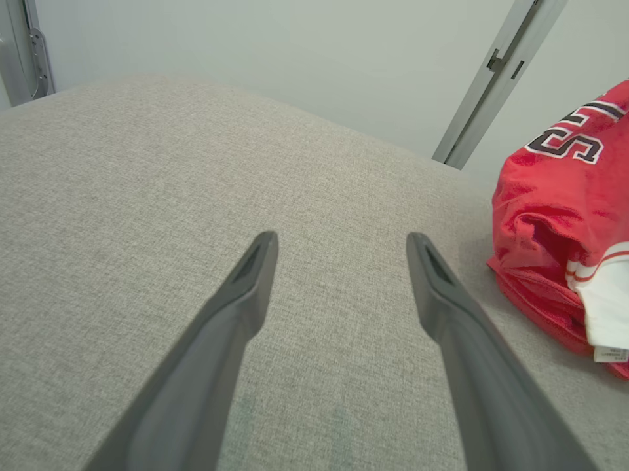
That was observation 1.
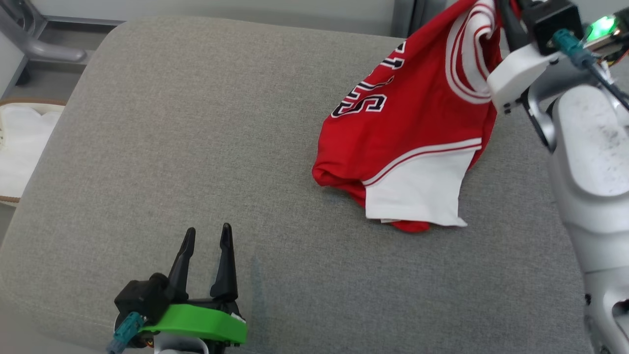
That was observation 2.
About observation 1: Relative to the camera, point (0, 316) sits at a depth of 159 mm.
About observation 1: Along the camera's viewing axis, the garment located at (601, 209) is 213 mm out.
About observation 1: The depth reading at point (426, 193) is 331 mm.
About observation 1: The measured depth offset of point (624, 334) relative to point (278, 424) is 29 mm.
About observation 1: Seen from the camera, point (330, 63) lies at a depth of 644 mm.
